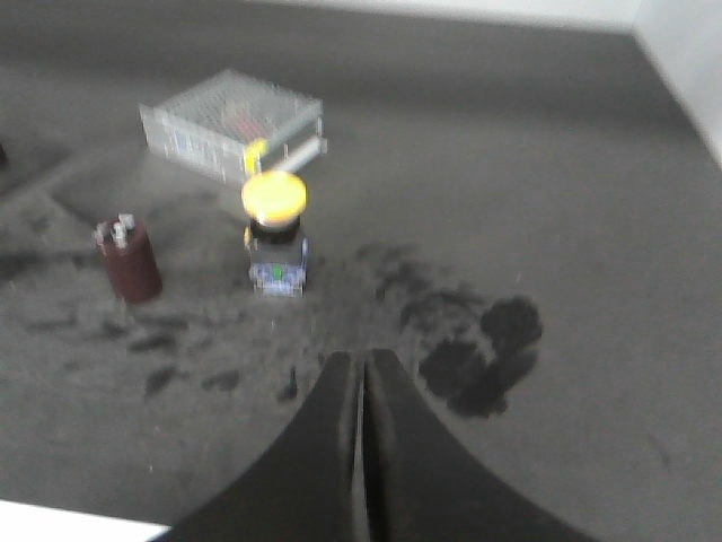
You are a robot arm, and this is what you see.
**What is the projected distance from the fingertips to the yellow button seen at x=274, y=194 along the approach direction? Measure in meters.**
Approximately 0.227 m.

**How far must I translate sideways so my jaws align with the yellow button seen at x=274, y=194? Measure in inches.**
My estimate is 1.9 in to the left.

